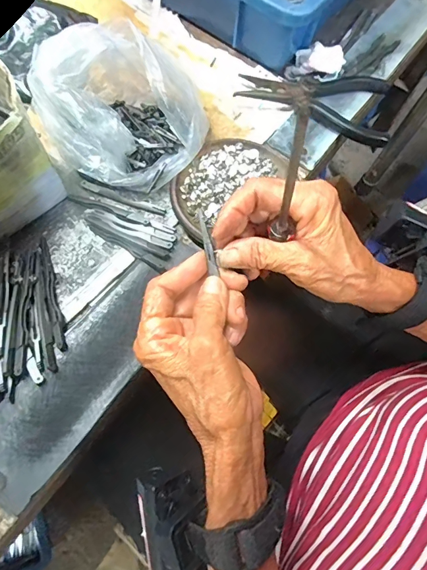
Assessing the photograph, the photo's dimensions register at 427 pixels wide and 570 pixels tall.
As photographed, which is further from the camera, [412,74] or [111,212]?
[412,74]

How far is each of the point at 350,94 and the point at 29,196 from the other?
1.072 ft

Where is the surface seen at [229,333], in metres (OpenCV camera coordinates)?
(0.011, 0.032, 0.257)

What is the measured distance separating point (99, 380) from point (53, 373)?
0.106 ft

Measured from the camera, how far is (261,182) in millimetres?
234

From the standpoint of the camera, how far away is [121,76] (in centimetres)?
32.8

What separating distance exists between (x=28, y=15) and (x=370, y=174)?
2.863 ft

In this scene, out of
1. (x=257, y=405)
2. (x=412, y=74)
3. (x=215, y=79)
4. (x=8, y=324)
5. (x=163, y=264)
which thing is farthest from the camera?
(x=412, y=74)

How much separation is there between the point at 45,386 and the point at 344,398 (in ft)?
0.81

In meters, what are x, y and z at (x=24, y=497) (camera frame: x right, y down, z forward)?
(-0.119, 0.133, 0.244)

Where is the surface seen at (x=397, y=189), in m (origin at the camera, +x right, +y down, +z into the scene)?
(0.589, -0.304, 1.246)

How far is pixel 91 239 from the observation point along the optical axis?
12.91 inches

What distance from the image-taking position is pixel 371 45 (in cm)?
43.4

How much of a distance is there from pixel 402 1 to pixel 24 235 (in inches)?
20.01

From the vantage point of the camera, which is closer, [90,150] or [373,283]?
[373,283]

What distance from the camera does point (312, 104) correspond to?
1.239 ft

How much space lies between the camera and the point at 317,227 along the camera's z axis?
0.783 feet

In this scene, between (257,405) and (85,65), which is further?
(85,65)

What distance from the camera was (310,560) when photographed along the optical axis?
0.823 feet

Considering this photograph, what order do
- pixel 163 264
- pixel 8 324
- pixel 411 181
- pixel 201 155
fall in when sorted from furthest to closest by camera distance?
1. pixel 411 181
2. pixel 201 155
3. pixel 163 264
4. pixel 8 324

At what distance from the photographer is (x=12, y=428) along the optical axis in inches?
10.16

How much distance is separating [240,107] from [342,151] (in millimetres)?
943

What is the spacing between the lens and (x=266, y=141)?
14.93 inches
